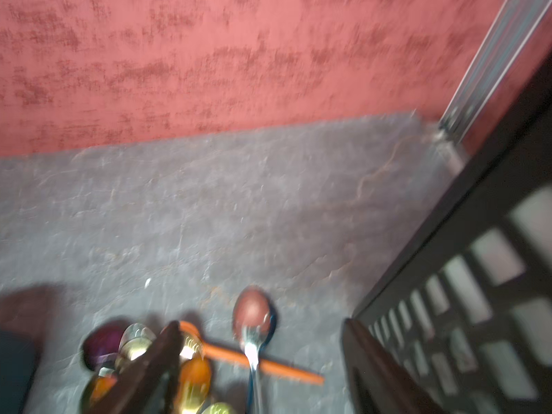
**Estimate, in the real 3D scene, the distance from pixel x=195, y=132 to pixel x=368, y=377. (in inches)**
About 18.9 inches apart.

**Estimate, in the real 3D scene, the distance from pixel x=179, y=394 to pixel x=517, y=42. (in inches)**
About 20.4 inches apart.

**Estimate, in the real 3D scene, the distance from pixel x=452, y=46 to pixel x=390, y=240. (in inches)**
About 11.9 inches apart.

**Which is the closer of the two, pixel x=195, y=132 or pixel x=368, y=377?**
It looks like pixel x=368, y=377 is nearer.

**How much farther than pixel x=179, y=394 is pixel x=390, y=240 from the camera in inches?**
by 9.3 inches

